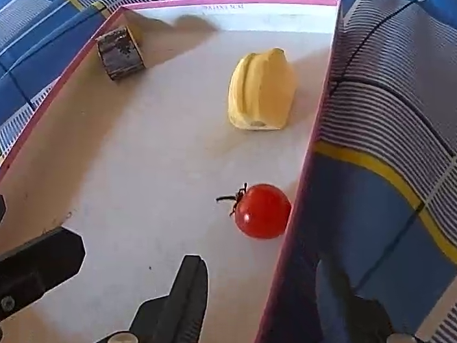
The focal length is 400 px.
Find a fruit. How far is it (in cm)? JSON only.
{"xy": [260, 212], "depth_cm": 17.9}
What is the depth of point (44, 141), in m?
0.253
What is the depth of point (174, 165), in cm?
23.1
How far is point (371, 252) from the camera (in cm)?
16.2
